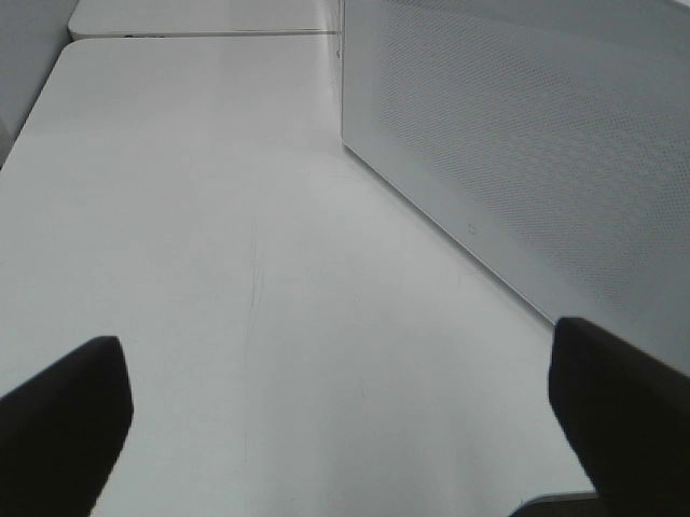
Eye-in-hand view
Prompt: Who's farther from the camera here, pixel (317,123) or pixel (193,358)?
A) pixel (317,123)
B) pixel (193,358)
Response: A

